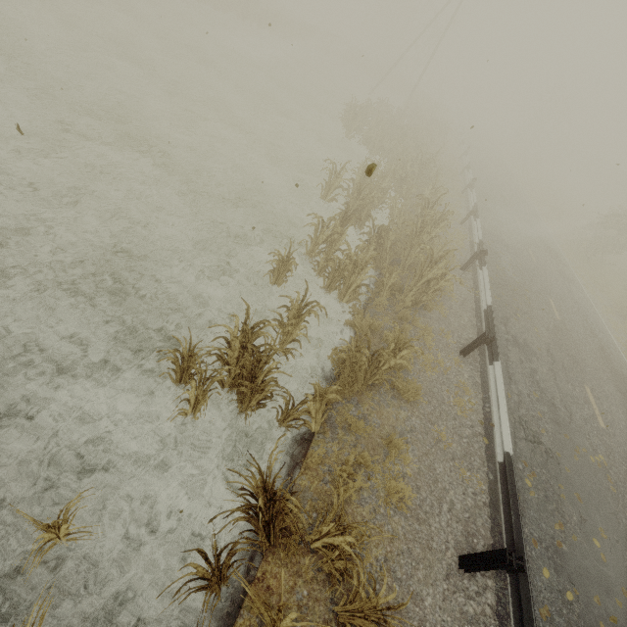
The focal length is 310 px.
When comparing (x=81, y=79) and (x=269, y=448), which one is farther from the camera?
(x=81, y=79)

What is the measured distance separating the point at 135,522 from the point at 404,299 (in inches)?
284

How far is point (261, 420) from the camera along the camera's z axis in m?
5.66

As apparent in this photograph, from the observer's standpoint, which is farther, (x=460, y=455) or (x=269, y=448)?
(x=460, y=455)

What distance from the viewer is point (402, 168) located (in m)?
15.0

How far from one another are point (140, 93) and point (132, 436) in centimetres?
1334

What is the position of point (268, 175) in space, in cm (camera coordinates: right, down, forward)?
(-174, -536, 1222)

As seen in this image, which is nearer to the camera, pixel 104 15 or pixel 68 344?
pixel 68 344

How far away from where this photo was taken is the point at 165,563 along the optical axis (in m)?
3.92

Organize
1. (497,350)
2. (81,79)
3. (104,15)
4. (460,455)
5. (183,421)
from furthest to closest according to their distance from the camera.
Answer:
(104,15) > (81,79) > (497,350) > (460,455) > (183,421)

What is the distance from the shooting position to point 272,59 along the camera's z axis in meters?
25.2

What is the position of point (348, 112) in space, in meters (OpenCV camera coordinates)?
(1.96, -11.37, 17.70)

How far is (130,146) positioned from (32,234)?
16.1 feet

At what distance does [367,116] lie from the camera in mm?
21531

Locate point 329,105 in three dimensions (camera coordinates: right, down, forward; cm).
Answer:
(120, -1545, 2327)

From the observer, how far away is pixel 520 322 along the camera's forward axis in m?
11.0

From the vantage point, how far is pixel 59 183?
7336 mm

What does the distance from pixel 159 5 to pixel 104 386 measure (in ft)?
91.8

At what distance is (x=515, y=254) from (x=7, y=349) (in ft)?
61.7

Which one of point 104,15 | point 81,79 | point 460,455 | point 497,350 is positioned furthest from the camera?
point 104,15
